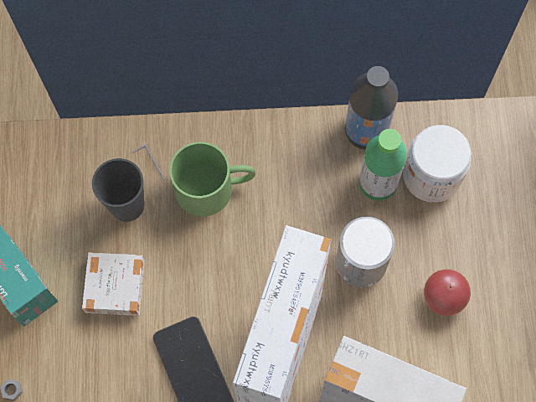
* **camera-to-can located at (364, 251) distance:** 1.4 m
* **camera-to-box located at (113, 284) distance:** 1.5 m
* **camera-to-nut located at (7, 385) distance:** 1.5 m
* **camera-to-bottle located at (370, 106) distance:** 1.5 m
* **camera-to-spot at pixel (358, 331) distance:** 1.5 m
